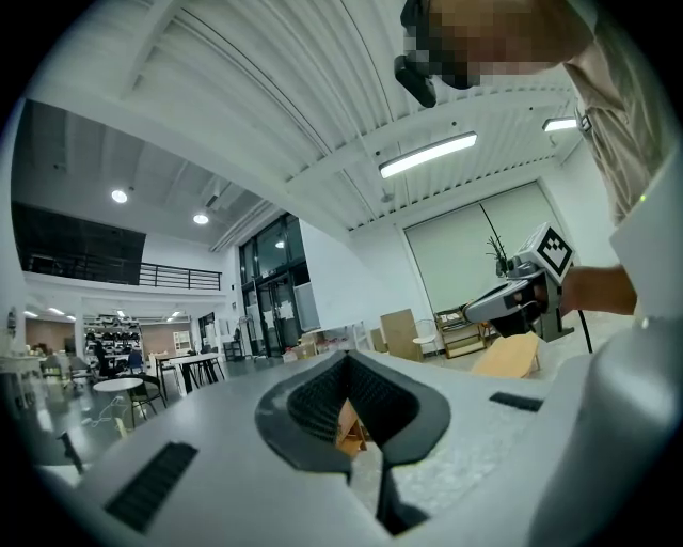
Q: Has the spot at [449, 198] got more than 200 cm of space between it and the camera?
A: yes
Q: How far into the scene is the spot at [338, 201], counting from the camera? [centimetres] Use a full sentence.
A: Along the camera's viewing axis, the spot at [338, 201] is 247 cm out.
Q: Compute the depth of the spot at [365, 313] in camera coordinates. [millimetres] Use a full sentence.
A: From the lens, the spot at [365, 313] is about 3343 mm away.
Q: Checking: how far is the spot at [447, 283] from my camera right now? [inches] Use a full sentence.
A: The range from the camera to the spot at [447, 283] is 112 in.
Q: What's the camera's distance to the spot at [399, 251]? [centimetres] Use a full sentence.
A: Measured from the camera, the spot at [399, 251] is 316 cm away.
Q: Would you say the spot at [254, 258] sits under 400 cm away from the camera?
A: no
